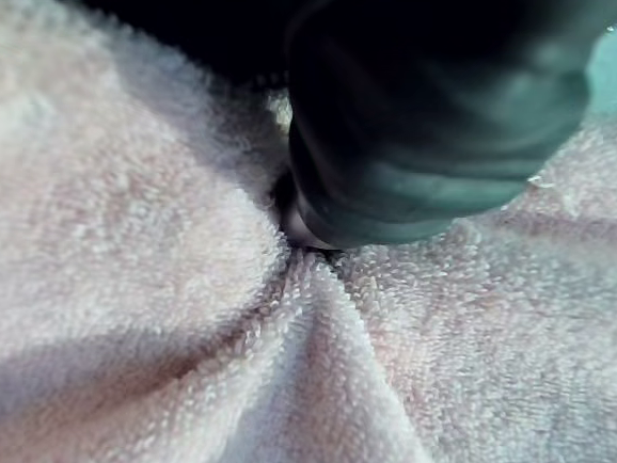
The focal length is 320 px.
> Camera-to-pink towel seen at (168, 320) range? (Unit: centimetres) Digits only.
7.5
> Which has the lower depth value, point (477, 144) or point (104, 364)?
point (477, 144)
> If you measured straight from the pink towel seen at (168, 320) to point (494, 448) with a ruler, what would you get? (Unit: centimetres) Digits only.
8.7
> What's the 3D distance point (104, 364) to point (504, 335)? (Unit: centimetres) Digits only.
9.9
> Point (504, 335) — depth? (Unit: centimetres) Digits only.
8.6
> I'd like the distance from the camera to point (494, 448). (Unit: centimetres) Digits only.
8.2
> Distance between point (341, 204) and point (441, 351) please
(Unit: centimetres) Digits only.
4.9
